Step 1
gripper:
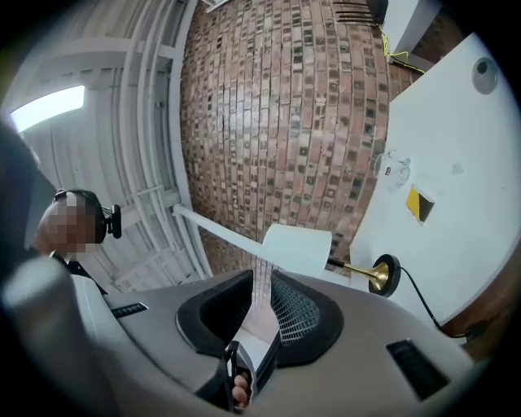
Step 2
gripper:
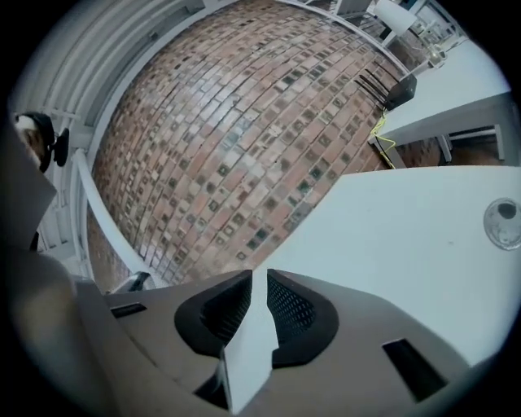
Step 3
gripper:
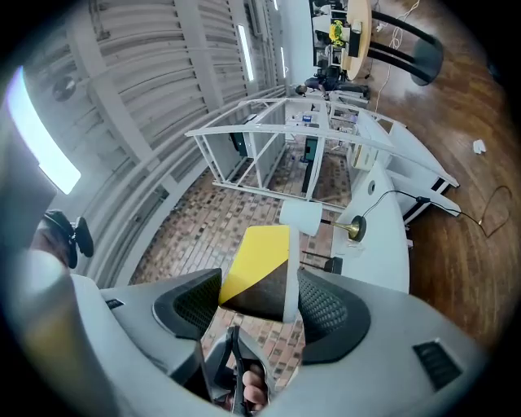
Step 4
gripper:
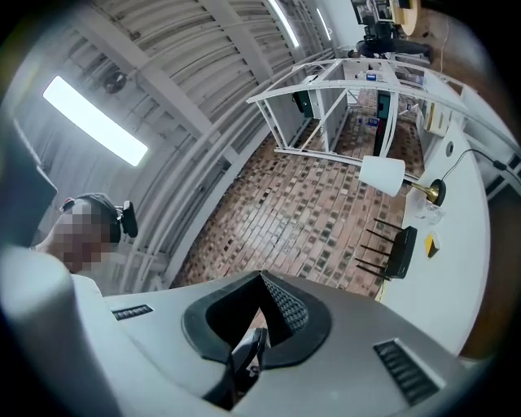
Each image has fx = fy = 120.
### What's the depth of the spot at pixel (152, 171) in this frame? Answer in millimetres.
It's roughly 1445 mm from the lens.

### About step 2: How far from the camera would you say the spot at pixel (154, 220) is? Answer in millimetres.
Looks like 658 mm.

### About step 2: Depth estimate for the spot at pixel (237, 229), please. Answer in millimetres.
It's roughly 625 mm from the lens.

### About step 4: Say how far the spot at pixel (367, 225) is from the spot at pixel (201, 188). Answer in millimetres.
~2405 mm

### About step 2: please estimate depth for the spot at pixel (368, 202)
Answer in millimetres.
290 mm.

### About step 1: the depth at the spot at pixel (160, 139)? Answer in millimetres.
Maybe 1547 mm.

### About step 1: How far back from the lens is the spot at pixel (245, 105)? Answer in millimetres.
That's 743 mm.

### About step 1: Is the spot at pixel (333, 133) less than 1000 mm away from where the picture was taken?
yes

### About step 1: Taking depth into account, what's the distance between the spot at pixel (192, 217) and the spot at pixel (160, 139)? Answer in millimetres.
They're about 1526 mm apart.

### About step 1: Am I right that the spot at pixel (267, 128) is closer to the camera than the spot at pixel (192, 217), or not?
yes

